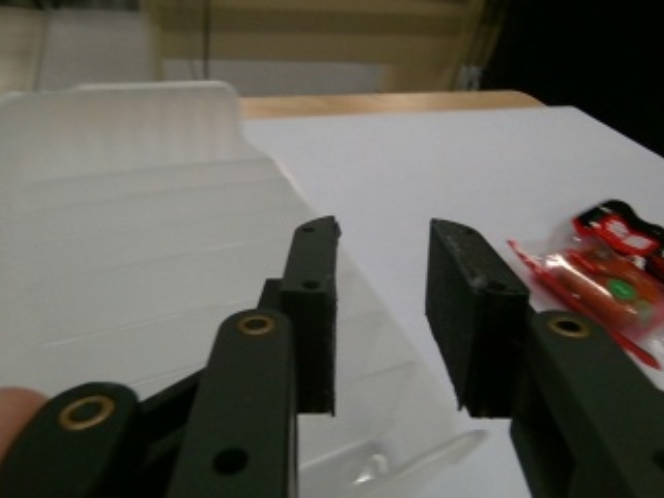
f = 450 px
What distance is the spot at pixel (x=515, y=21) from the camera at, in centimeters? Round it.
Answer:
It's roughly 143 centimetres from the lens.
What distance is the spot at pixel (x=393, y=113) from the camera at, in centimeters? Round it.
Answer:
It's roughly 55 centimetres from the lens.
What distance is the spot at pixel (x=40, y=443) from the camera at, in centimeters? Round it.
Answer:
It's roughly 5 centimetres from the lens.
What distance is the spot at pixel (x=613, y=370) from the camera at, in centimeters? Round it.
Answer:
It's roughly 6 centimetres from the lens.
What distance is the spot at pixel (x=505, y=50) from the camera at, in centimeters? Round it.
Answer:
It's roughly 149 centimetres from the lens.
What distance is the spot at pixel (x=69, y=59) from the camera at, in centimeters? Round it.
Answer:
It's roughly 209 centimetres from the lens.
how far is it the spot at pixel (x=69, y=59) to the spot at pixel (x=515, y=21)
I need it in centimeters. Round it.
Answer:
About 193 centimetres apart.
Along the viewing direction, how far away is the spot at pixel (x=366, y=476), in centimeters? Round it.
Answer:
I'd say 19 centimetres.
